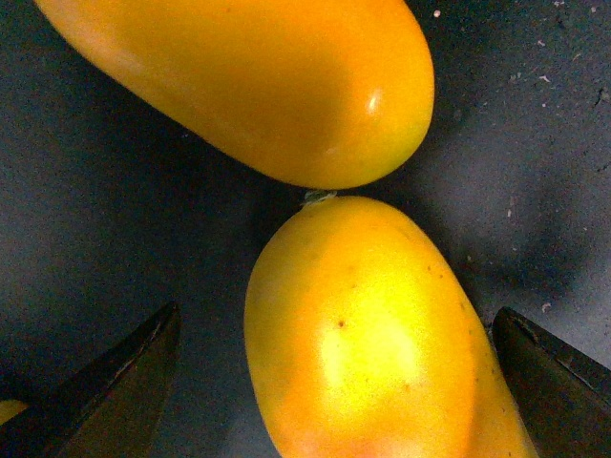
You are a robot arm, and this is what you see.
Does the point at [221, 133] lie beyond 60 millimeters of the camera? Yes.
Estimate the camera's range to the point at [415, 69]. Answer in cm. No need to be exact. 7 centimeters.
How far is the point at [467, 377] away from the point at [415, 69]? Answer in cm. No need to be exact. 6 centimeters.
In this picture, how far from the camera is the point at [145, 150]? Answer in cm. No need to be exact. 14 centimeters.
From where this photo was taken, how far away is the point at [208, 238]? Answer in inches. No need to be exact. 6 inches.
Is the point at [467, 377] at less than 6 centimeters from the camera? No.
